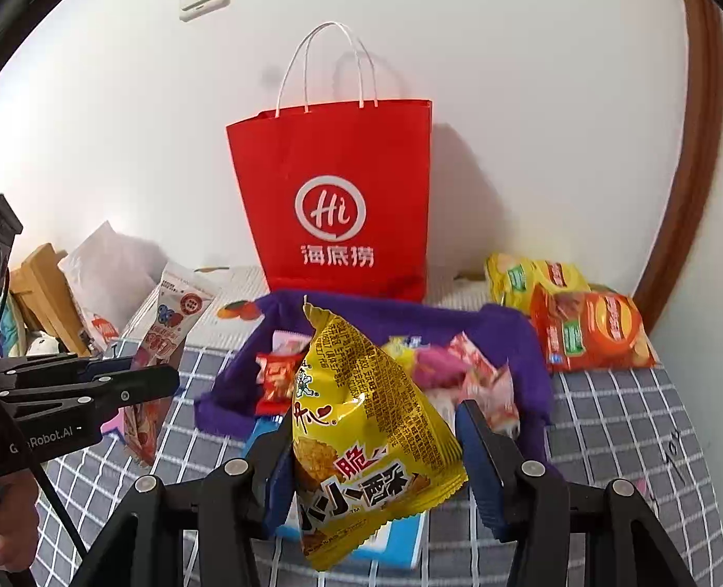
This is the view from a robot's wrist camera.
Checking the upright red paper bag @ column 335, row 204 against the slim pink-and-white wrapper @ column 164, row 344, the one with less depth is the slim pink-and-white wrapper.
When the grey checked cloth @ column 618, row 437 and the puffed yellow foil snack bag @ column 363, row 433 are compared by distance to the camera, the closer is the puffed yellow foil snack bag.
In this image, the depth of the surface at column 173, row 244 is roughly 22.5 inches.
Depth-wise, the surface at column 651, row 246 exceeds the surface at column 386, row 443 by 13.2 inches.
In this image, the surface at column 323, row 266 is behind the surface at column 211, row 571 by roughly 15.1 inches.
The estimated depth of the surface at column 570, row 338 from the camera is 12.8 inches.
Seen from the camera, the surface at column 603, row 349 lies at a depth of 12.2 inches.
